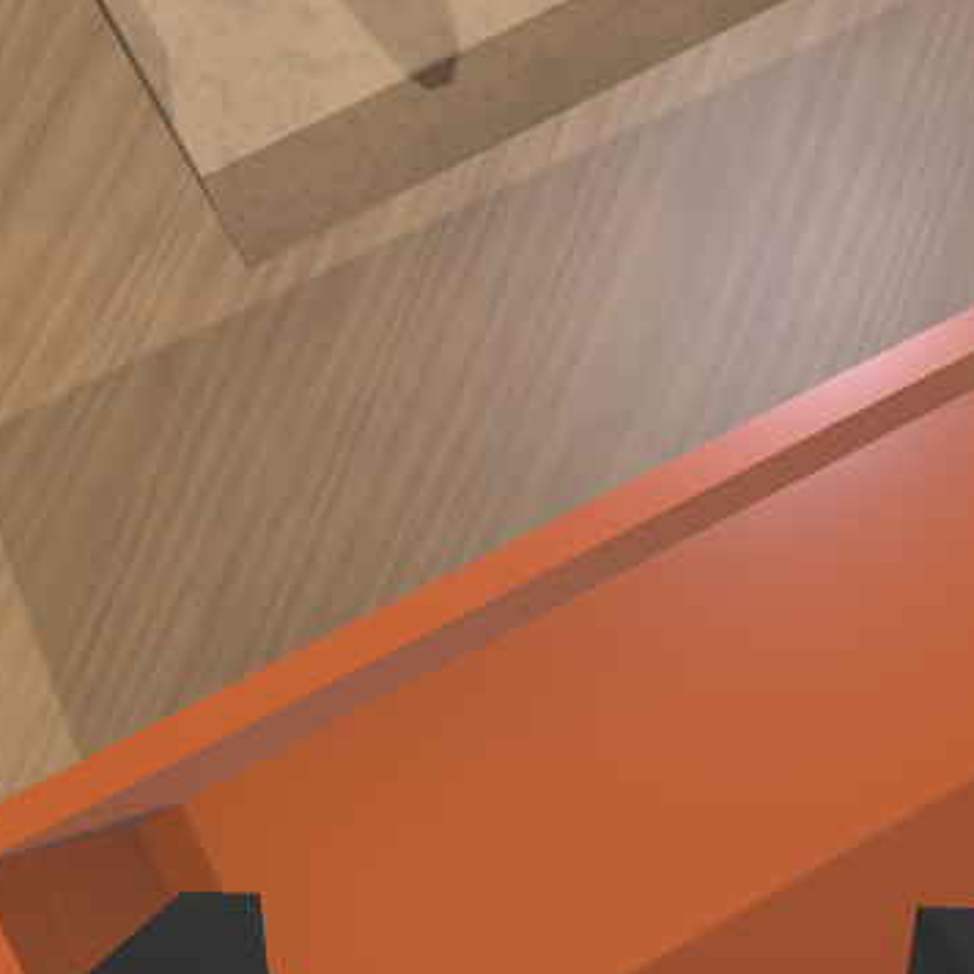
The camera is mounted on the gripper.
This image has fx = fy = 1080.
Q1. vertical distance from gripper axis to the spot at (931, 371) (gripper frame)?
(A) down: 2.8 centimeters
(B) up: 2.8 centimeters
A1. B

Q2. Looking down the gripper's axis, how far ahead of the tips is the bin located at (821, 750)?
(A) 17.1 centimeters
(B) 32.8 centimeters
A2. A

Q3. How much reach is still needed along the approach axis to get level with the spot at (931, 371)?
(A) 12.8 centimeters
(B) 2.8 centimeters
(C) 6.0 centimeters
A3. A

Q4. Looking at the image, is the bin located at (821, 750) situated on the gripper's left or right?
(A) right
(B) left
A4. A

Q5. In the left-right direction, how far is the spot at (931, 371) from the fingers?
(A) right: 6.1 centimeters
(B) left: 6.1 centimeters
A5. A

